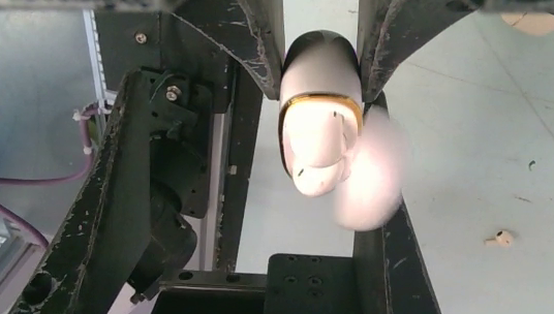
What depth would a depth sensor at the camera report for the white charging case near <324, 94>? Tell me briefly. 109 mm or so.
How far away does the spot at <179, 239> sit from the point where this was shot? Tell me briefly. Around 386 mm.
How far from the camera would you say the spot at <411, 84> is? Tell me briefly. About 358 mm.
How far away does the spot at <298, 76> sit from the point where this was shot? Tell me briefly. Maybe 114 mm.
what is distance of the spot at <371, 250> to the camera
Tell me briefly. 148 mm.
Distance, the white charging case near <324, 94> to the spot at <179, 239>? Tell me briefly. Roughly 304 mm.
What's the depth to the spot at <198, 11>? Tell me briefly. Roughly 77 mm.
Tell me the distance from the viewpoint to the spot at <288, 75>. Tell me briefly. 117 mm from the camera.
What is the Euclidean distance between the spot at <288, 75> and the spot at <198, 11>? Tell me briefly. approx 43 mm
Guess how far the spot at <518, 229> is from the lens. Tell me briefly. Around 444 mm.
